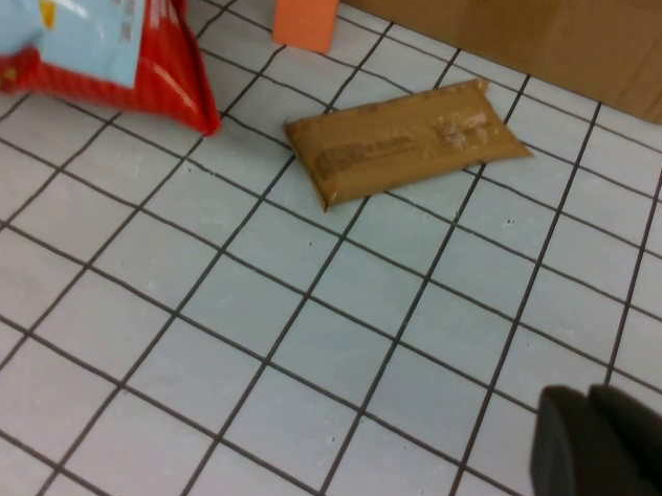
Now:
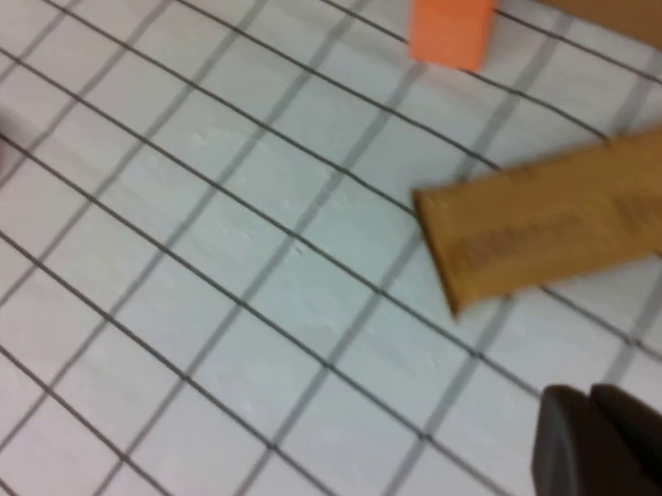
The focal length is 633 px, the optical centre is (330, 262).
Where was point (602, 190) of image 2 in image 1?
[425, 121]
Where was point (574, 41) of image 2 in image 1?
[396, 38]
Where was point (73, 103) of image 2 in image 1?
out of view
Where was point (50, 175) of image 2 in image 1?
out of view
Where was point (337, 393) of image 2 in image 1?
[231, 270]
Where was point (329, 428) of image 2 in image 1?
[226, 295]
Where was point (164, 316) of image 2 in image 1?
[65, 219]
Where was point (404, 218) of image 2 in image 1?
[278, 147]
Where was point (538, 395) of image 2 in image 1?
[392, 262]
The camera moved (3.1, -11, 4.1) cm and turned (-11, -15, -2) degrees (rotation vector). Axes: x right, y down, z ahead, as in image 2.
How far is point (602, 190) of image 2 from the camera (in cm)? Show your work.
Match in image 1: (425, 121)
Lens distortion: small
Corrected for the turn = (425, 121) rotated by (11, 15, 2) degrees = (628, -26)
Disparity in y = -26 - 190 = -216 px
Pixels from centre = -26 - 262 = -288 px
Depth = (focal length * move down - pixels from centre * move ahead) / disparity = (633 * (-11) - (-288) * 4.1) / (-216) = (-6963 - (-1180.8)) / (-216) = -5782.2 / (-216) = 26.8 cm
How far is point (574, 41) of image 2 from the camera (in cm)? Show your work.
Match in image 1: (396, 38)
Lens distortion: small
Corrected for the turn = (396, 38) rotated by (11, 15, 2) degrees = (600, -128)
Disparity in y = -128 - 41 = -169 px
Pixels from centre = -128 - 262 = -390 px
Depth = (focal length * move down - pixels from centre * move ahead) / disparity = (633 * (-11) - (-390) * 4.1) / (-169) = (-6963 - (-1599)) / (-169) = -5364 / (-169) = 31.7 cm
